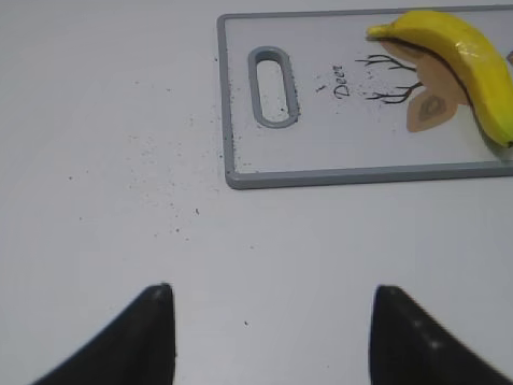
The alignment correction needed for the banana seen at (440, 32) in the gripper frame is 0.159 m to the right and 0.033 m up.
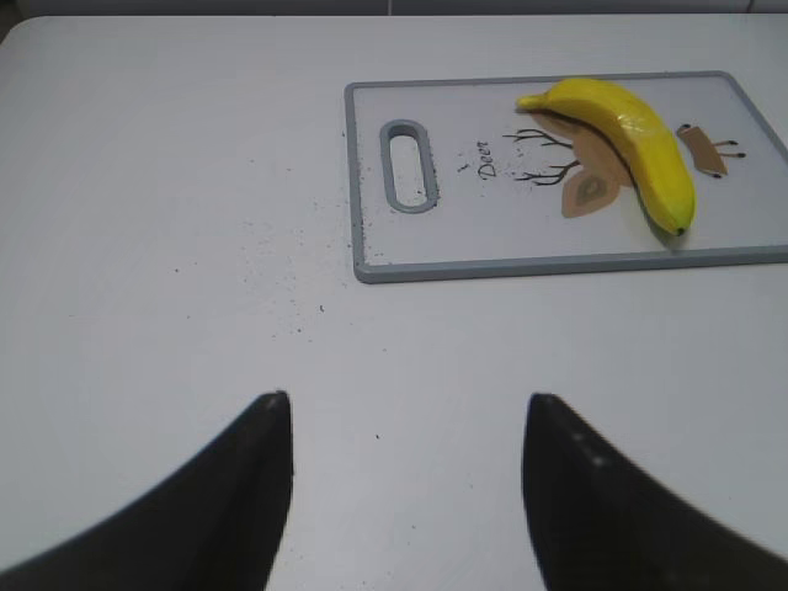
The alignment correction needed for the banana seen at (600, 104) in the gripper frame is 0.159 m to the right and 0.033 m up.
